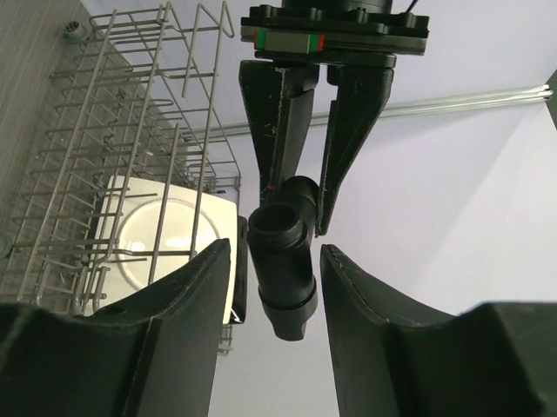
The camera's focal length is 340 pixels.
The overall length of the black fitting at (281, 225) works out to 7 centimeters.
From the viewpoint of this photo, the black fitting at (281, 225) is 12 centimeters away.
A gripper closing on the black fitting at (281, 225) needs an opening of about 2 centimeters.
